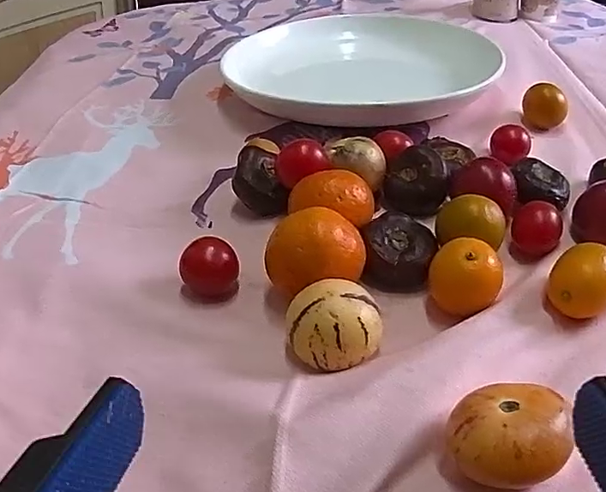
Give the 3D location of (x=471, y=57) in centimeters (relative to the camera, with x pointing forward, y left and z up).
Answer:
(46.4, -15.8, 18.1)

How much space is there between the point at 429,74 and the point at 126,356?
0.38 meters

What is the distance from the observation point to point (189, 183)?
35.8 centimetres

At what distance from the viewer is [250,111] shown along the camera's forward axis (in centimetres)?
44.1

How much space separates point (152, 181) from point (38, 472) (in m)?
0.31

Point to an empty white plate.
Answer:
(364, 70)

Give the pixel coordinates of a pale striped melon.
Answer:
(333,323)

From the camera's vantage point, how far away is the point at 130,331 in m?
0.25

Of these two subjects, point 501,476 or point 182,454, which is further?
point 182,454

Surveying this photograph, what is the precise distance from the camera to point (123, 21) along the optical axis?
2.488 ft

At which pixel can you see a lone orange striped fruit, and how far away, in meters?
(507, 435), 0.147 meters

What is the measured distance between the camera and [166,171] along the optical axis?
1.234ft

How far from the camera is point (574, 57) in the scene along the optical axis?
509 millimetres

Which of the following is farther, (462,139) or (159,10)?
(159,10)

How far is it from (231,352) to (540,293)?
5.93 inches

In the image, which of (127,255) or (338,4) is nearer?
(127,255)

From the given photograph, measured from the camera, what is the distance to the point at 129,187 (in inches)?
14.13

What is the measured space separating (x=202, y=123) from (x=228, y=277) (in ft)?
0.71

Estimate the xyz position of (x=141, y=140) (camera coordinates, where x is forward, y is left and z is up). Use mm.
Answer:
(417, 135, 86)

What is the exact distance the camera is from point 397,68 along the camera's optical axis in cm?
48.9
